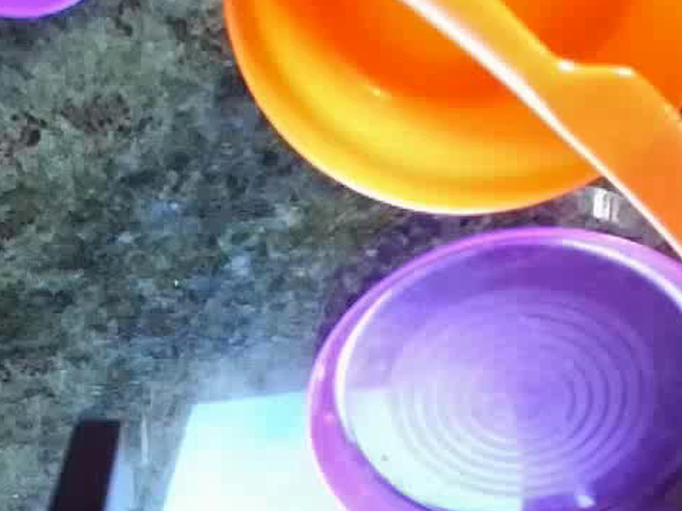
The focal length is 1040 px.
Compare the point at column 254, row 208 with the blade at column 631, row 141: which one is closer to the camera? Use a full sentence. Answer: Between the point at column 254, row 208 and the blade at column 631, row 141, the one more in the foreground is the blade at column 631, row 141.
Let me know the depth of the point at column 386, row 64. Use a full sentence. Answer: The z-distance from the camera to the point at column 386, row 64 is 12.2 inches.
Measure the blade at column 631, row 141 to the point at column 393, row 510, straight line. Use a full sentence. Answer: A string stretched from the blade at column 631, row 141 to the point at column 393, row 510 would measure 11.7 inches.
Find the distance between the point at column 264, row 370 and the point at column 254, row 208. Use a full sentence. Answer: Going straight from the point at column 264, row 370 to the point at column 254, row 208 covers 3.2 inches.
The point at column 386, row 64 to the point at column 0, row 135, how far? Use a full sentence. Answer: Taking depth into account, the point at column 386, row 64 and the point at column 0, row 135 are 7.5 inches apart.
